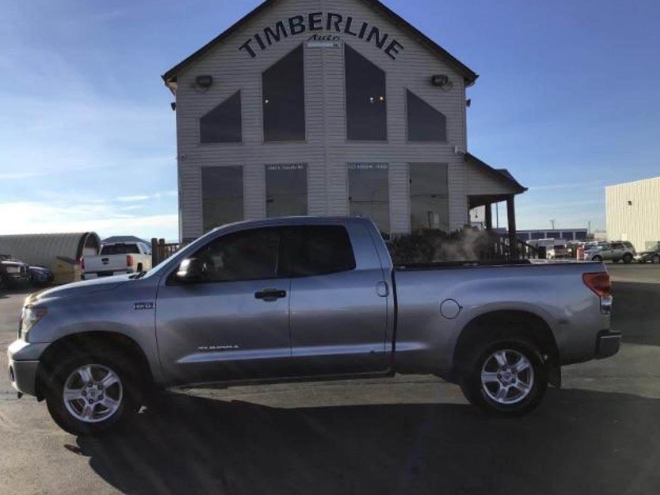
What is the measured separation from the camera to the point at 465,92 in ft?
58.9

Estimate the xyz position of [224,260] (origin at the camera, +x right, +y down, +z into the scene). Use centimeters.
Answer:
(-96, 12, 546)

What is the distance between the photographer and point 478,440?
5033 mm

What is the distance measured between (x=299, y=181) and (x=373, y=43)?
4547 millimetres

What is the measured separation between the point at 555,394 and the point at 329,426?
2659 millimetres

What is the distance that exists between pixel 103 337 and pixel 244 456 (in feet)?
5.39

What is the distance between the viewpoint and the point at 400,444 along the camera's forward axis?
4.99 meters

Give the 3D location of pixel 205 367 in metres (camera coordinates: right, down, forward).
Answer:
(-1.07, 1.04, 5.21)

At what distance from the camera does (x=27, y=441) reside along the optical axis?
5282 millimetres

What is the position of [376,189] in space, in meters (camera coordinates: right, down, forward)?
(1.33, -1.67, 17.25)

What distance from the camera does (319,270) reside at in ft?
17.9

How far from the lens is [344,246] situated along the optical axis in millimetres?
5594

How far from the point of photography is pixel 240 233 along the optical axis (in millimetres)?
5545

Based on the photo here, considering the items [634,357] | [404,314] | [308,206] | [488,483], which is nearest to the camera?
[488,483]

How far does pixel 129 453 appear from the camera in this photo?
487 centimetres

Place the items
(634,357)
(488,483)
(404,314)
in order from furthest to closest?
(634,357)
(404,314)
(488,483)

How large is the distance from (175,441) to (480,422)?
2.74 m

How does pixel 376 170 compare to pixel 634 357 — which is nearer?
pixel 634 357

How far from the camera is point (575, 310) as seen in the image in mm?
5588

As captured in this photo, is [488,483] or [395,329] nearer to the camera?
[488,483]

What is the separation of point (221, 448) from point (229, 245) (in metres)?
1.77

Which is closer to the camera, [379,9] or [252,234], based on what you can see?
[252,234]

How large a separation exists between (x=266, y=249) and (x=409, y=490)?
96.3 inches
